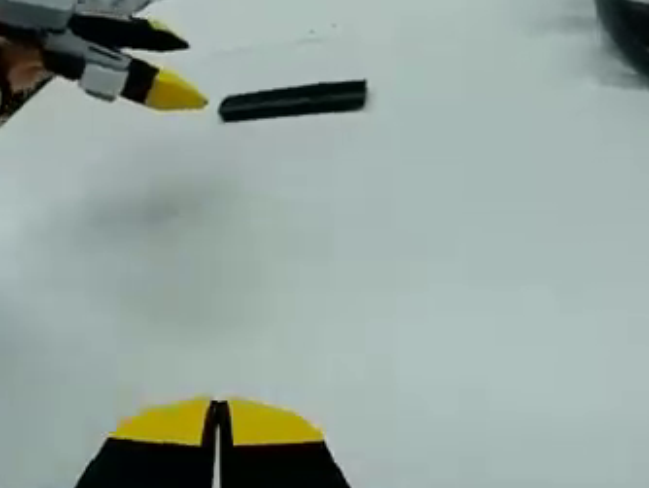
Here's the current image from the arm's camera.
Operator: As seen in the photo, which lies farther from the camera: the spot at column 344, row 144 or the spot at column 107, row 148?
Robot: spot at column 107, row 148
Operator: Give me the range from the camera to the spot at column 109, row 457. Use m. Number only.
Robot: 0.067
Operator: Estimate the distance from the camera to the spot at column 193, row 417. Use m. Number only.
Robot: 0.092
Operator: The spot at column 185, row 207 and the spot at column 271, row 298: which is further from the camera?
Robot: spot at column 185, row 207
